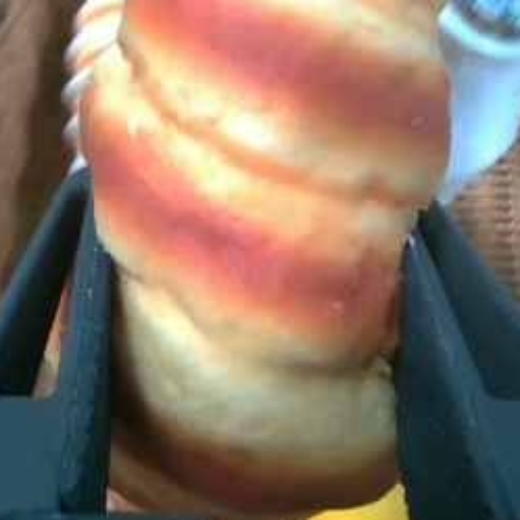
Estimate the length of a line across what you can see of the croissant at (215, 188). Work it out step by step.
True span ≈ 4.7 cm
Edge pixels: (92, 183), (428, 199)
Span in pixels = √((428 − 92)² + (199 − 183)²) = 336 px
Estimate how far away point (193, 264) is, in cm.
8.8
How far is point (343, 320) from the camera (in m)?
0.089
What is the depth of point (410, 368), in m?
0.094
